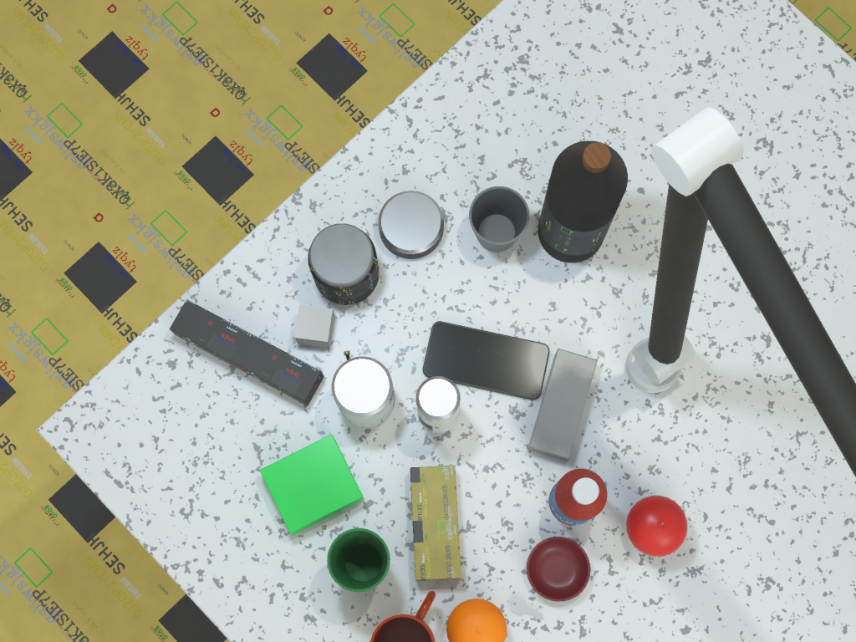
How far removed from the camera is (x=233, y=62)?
2.62 meters

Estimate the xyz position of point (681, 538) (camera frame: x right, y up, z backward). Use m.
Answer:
(0.309, -0.265, -1.685)

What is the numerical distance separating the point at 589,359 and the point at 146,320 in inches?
41.25

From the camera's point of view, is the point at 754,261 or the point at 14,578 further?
the point at 14,578

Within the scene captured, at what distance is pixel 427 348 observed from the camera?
1.78 meters

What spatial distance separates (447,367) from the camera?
5.830 ft

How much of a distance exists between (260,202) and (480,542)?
40.56 inches

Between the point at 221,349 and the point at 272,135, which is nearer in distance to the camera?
the point at 221,349

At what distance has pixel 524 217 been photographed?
1.76 m

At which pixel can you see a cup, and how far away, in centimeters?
[498, 217], 182.1 centimeters

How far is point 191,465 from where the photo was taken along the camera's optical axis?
176.3 cm

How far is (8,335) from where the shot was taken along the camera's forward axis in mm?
2516

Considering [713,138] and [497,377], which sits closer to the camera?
[713,138]

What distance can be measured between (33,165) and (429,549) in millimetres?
1280

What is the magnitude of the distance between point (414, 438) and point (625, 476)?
10.72 inches

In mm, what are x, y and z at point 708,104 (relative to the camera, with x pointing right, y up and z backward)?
(375, 290, -1854)

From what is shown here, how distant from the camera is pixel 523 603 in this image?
67.78 inches

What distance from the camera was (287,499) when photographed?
1718 millimetres

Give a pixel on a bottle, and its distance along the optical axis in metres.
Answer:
[578,496], 1.588 metres
